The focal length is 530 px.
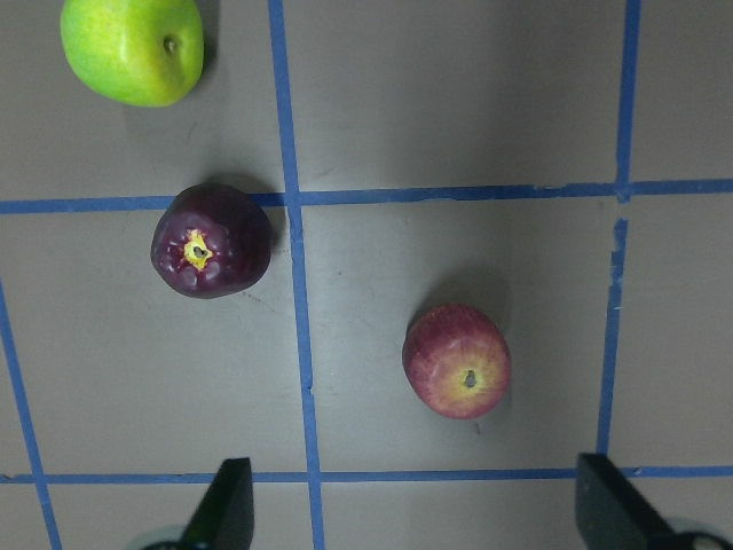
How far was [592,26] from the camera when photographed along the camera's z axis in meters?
0.355

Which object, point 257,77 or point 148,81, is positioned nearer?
point 148,81

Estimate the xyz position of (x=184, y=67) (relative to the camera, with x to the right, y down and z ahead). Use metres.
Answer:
(-0.116, -0.132, 0.333)

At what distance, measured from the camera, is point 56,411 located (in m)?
0.448

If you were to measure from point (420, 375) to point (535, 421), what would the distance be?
13.7cm

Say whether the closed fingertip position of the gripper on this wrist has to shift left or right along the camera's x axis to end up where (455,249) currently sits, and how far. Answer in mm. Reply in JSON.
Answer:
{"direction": "right", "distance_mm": 52}

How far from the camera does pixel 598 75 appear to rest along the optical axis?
363 mm

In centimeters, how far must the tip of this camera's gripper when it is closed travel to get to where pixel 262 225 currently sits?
23.9

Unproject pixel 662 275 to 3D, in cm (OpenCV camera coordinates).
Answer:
(22.1, -0.1, 40.0)

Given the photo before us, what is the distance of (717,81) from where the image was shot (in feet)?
1.186

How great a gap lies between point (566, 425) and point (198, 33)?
0.400 m

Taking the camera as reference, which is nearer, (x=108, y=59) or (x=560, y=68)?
(x=108, y=59)

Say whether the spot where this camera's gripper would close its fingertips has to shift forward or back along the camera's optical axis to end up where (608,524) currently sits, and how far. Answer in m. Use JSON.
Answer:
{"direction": "back", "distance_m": 0.036}

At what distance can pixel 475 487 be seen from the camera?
0.457m

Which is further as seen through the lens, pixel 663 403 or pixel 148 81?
pixel 663 403

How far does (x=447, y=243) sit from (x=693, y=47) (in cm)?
21.0

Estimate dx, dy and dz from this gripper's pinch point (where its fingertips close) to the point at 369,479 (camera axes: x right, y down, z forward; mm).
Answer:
(-13, 117, 297)

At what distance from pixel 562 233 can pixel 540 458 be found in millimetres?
193

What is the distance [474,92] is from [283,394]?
0.906 feet

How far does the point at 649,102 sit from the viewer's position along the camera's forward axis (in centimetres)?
36.6

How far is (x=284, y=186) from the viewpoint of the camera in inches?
15.40

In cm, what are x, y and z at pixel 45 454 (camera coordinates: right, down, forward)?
(-28.2, 15.4, 46.0)

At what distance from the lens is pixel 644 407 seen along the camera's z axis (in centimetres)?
43.1

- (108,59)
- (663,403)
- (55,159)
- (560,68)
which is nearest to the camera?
(108,59)

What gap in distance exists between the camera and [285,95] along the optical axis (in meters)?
0.374

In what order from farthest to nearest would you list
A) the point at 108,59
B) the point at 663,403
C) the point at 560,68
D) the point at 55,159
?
the point at 663,403 → the point at 55,159 → the point at 560,68 → the point at 108,59

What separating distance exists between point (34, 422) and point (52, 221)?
179 millimetres
